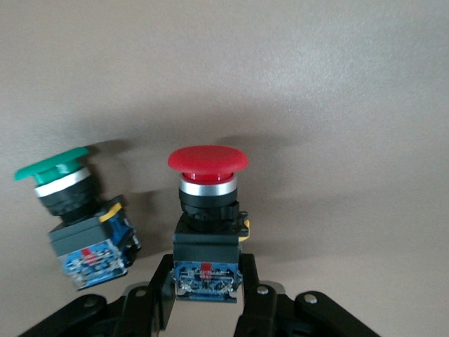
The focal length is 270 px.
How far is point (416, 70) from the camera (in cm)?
14.5
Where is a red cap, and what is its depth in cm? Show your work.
Position in the image: (203, 164)
Edge pixels: (168, 164), (247, 164)
Apparent size = 247 - 168 = 79 px
Actual size ≈ 3.9 cm
Distance from the camera = focal length * actual size / apparent size = 270 * 3.9 / 79 = 13.3 cm
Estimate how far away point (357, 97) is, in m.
0.151
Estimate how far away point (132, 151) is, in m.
0.168
